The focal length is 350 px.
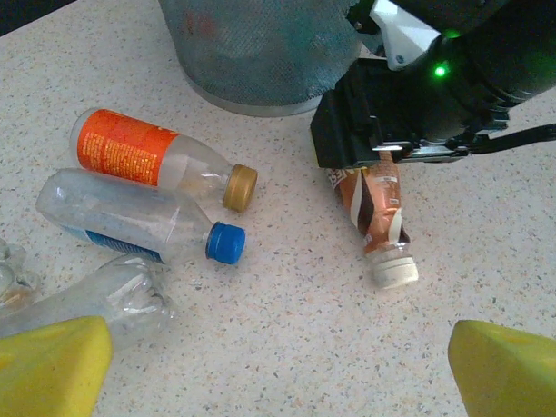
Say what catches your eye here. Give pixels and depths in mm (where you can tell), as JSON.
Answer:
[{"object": "blue-capped clear bottle", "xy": [138, 219]}, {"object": "orange-labelled bottle", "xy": [133, 150], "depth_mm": 286}, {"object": "crushed clear bottle", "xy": [93, 295]}]

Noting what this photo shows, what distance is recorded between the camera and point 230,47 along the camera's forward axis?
12.05 inches

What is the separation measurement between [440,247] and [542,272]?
0.09 meters

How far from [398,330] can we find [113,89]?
383 mm

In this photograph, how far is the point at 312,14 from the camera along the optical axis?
28.0cm

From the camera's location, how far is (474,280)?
0.30 m

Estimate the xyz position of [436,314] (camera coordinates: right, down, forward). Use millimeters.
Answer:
(128, 86, 285)

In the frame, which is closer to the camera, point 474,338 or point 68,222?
point 474,338

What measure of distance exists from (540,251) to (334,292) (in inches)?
7.43

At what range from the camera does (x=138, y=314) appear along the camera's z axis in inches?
9.14

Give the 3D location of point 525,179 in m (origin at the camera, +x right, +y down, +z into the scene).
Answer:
(0.244, -0.029, 0.348)

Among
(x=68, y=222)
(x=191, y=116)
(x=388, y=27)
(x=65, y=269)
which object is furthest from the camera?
(x=191, y=116)

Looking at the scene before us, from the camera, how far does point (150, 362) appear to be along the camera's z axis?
265 mm

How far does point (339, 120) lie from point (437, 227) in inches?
5.80

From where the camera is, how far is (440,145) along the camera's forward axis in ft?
0.78

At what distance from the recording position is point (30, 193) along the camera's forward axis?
33.0 cm

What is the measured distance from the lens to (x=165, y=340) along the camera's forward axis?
27.2cm

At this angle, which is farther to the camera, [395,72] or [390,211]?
[390,211]
